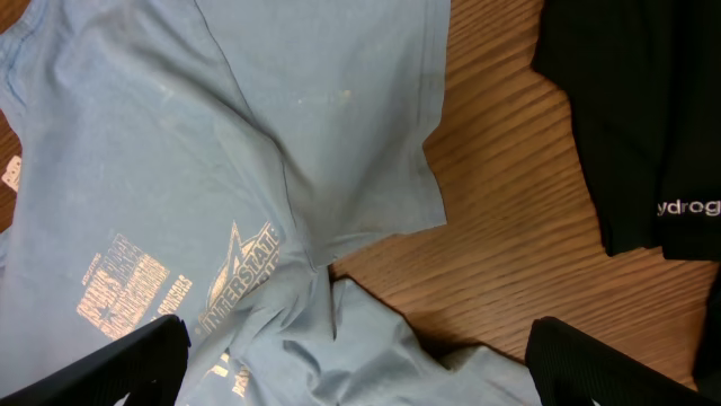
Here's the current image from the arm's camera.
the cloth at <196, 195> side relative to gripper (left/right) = Left
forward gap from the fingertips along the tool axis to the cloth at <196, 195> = 17.5 centimetres
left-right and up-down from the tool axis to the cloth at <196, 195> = Left: 12.0 centimetres and down: 3.7 centimetres
